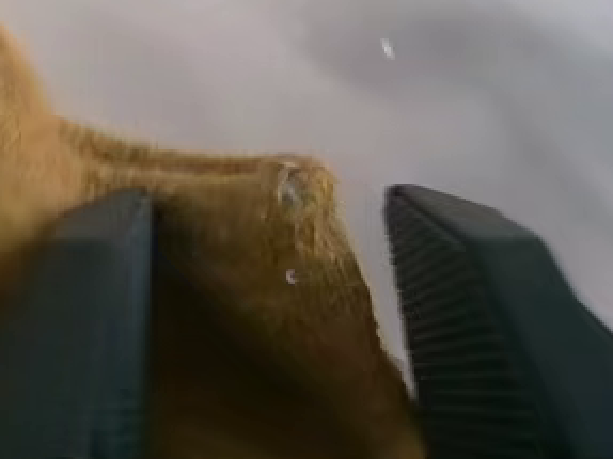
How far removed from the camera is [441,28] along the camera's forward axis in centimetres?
18.7

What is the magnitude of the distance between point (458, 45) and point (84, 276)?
133 millimetres

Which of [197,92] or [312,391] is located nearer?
[312,391]

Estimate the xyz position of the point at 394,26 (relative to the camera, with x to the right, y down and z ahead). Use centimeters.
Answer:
(1.8, -4.2, 17.6)

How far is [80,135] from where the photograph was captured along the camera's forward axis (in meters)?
0.104

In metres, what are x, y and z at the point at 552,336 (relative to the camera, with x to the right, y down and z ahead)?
(0.020, 0.009, 0.073)

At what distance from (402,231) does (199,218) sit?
0.024 meters

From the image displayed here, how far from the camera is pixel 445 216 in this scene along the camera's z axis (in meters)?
0.091

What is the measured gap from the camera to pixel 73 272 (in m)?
0.074

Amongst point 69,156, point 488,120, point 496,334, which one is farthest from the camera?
point 488,120

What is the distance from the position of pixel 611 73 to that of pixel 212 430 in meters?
0.171

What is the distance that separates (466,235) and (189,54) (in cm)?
6.4

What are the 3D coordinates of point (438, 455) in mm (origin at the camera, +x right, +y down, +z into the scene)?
(13, 22, 86)

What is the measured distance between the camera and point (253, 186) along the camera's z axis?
9.9 cm

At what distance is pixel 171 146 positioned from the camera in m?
0.111

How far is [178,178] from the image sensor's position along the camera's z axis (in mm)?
105

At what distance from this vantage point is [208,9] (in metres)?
0.143

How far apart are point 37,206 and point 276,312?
0.029 metres

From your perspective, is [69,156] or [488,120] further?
[488,120]

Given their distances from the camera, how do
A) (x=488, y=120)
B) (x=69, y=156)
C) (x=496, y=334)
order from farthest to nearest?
1. (x=488, y=120)
2. (x=69, y=156)
3. (x=496, y=334)

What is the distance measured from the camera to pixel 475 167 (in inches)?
6.77
